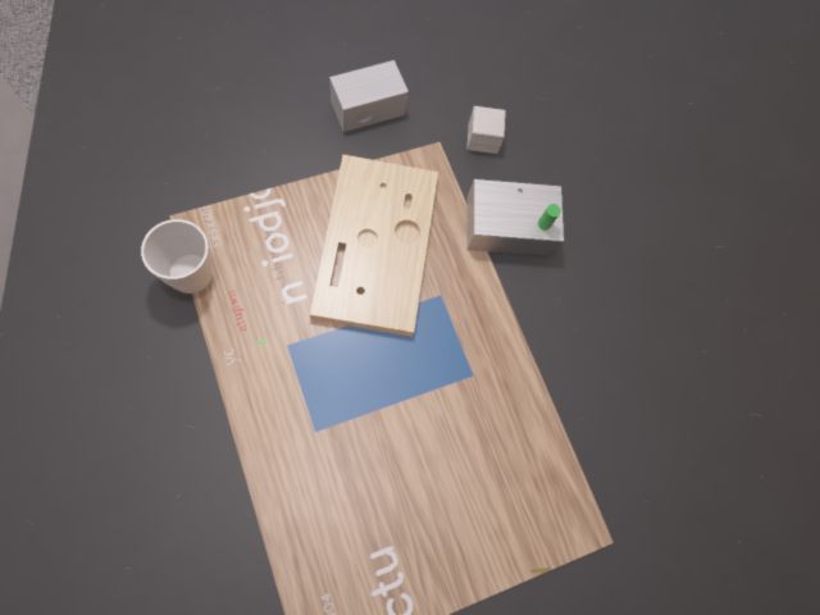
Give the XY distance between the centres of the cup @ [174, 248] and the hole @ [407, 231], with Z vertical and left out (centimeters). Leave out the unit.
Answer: 18
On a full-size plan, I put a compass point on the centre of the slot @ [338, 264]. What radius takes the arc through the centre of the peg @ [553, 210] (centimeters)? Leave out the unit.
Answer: 17
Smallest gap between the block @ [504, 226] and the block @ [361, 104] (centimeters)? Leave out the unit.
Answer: 10
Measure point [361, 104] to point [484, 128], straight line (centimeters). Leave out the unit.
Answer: 11
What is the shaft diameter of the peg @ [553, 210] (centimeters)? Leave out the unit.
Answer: 1
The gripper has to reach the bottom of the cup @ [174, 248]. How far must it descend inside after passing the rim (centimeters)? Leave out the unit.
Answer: 5
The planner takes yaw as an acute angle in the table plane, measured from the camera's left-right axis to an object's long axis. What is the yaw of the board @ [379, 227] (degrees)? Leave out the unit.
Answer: 82
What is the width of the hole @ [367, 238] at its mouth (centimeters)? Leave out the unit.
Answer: 2
